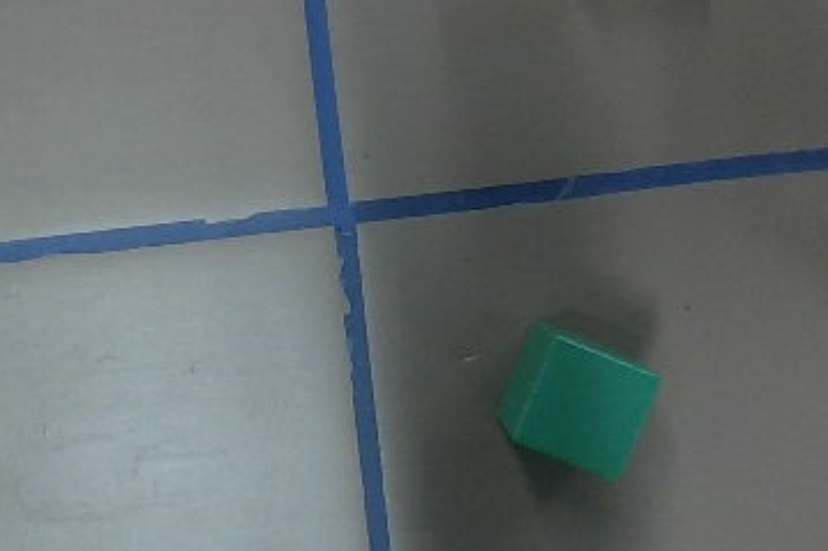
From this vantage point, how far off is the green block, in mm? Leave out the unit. 455
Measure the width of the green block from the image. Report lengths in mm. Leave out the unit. 59
